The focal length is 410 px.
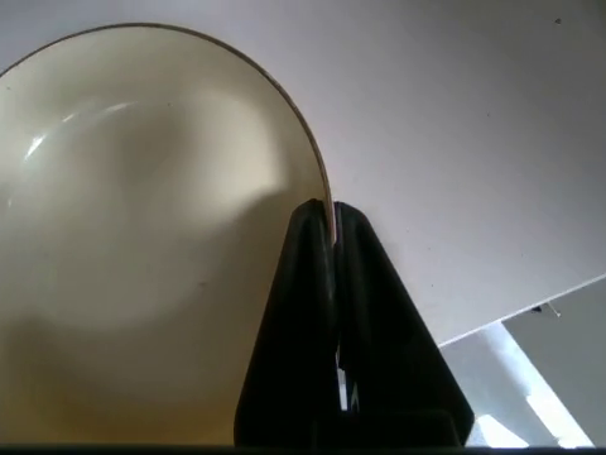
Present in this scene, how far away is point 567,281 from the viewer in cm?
12.9

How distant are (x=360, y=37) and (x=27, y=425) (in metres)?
0.178

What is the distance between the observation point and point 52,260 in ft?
0.517

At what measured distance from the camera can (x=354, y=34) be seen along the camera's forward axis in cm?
15.3

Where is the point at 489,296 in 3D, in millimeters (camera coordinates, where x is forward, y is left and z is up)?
(131, -59, -22)

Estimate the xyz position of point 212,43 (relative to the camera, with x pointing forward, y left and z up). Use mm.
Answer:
(134, 29, 60)

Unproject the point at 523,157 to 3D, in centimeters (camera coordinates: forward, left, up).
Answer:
(13.6, -7.2, 2.3)

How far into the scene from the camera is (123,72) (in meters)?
0.149

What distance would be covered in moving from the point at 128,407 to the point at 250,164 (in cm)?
9.5

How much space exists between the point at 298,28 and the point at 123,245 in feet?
0.347

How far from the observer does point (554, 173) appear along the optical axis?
134 mm

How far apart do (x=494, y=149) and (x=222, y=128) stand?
93mm

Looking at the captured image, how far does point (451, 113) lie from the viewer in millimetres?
142

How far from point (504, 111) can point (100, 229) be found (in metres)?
0.152

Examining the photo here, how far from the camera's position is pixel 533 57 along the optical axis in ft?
0.462

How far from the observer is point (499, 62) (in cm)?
14.3

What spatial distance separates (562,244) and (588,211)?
0.044 ft

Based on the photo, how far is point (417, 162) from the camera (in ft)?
0.463
